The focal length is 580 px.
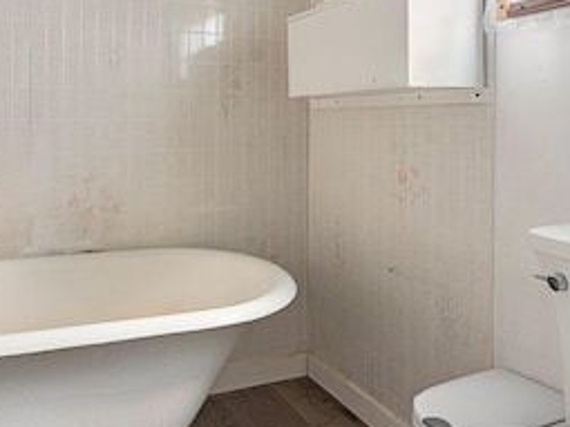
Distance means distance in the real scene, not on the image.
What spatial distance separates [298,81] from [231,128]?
44 centimetres

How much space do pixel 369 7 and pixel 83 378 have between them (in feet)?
3.99

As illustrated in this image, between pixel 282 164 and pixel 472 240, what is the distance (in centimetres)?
97

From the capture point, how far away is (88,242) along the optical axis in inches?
85.2

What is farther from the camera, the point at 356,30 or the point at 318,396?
the point at 318,396

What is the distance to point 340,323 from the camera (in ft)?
7.76

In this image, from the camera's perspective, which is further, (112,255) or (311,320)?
(311,320)

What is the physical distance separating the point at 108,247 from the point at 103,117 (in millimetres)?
487

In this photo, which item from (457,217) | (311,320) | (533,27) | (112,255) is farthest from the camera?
(311,320)

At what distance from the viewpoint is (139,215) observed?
223cm

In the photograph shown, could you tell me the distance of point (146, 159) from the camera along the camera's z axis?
7.25 ft

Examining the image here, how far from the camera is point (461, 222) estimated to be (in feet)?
5.69

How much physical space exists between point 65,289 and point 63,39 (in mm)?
891

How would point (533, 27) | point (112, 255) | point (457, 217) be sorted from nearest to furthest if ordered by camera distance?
point (533, 27) < point (457, 217) < point (112, 255)

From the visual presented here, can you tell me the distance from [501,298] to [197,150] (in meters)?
1.23

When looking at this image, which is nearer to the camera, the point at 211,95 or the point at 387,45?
the point at 387,45

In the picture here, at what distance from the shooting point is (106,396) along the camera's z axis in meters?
1.45

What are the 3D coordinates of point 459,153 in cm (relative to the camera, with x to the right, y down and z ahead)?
(50, -19, 172)

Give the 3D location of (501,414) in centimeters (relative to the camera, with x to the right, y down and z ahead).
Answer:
(46, 42, 137)

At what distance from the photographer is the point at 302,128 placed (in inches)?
97.5

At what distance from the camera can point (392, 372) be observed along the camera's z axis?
82.3 inches

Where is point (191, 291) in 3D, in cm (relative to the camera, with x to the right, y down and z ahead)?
(-34, 26, 211)

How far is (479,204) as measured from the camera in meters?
1.67
